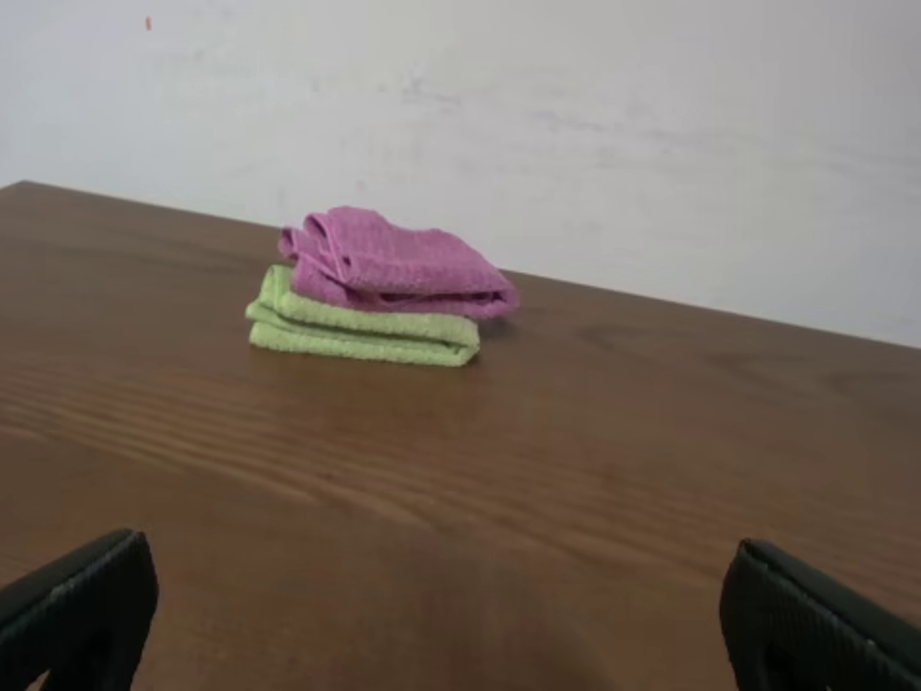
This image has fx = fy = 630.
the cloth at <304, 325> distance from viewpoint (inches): 17
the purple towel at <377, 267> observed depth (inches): 17
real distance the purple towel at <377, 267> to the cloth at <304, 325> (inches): 3
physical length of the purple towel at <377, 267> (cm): 15
